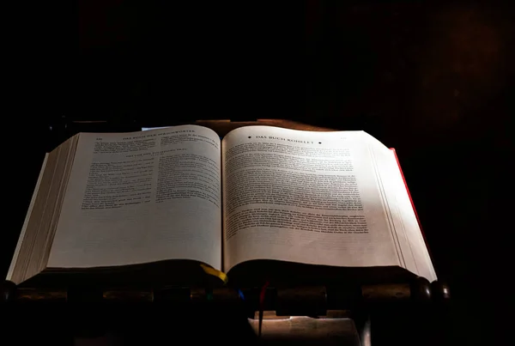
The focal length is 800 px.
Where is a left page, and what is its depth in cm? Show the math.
Location: (142, 199)
Edge pixels: (56, 232), (221, 170)
Span in pixels = √((221 − 56)² + (232 − 170)²) = 176 px
Physical span ≈ 19.4 cm
Depth = focal length × physical span / span in pixels = 800 × 19.4 / 176 = 88.2 cm
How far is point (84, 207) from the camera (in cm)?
88.5
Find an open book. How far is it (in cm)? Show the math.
Location: (220, 204)
Edge pixels: (31, 204), (408, 201)
Span in pixels = √((408 − 31)² + (204 − 201)²) = 377 px
Physical span ≈ 41.7 cm
Depth = focal length × physical span / span in pixels = 800 × 41.7 / 377 = 88.5 cm
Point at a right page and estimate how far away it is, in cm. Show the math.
Location: (306, 200)
Edge pixels: (222, 174), (402, 239)
Span in pixels = √((402 − 222)² + (239 − 174)²) = 191 px
Physical span ≈ 21.2 cm
Depth = focal length × physical span / span in pixels = 800 × 21.2 / 191 = 88.8 cm
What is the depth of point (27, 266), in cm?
84.1
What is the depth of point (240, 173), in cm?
91.8
